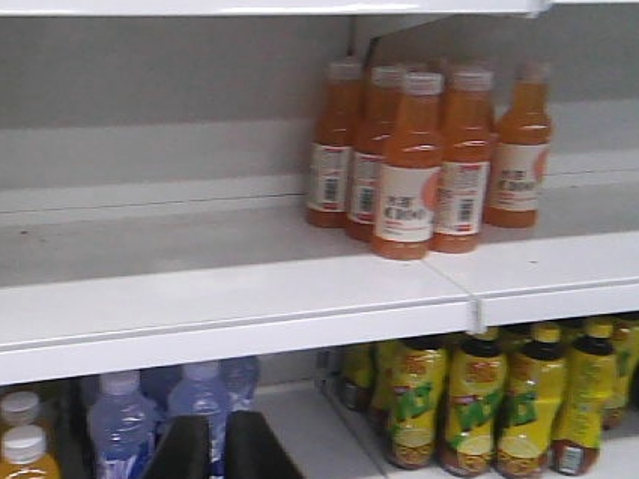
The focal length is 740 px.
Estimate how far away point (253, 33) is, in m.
0.89
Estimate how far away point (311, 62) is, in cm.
92.7
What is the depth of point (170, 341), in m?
0.67
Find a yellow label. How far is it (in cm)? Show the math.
Pixel: (593, 374)
Edges: (566, 394), (606, 401)
Size in pixels = √((606 - 566)² + (401 - 394)²) = 41 px
Actual size ≈ 4.8 cm
Distance from the camera = focal length · actual size / size in pixels = 740 · 4.8 / 41 = 86.6 cm
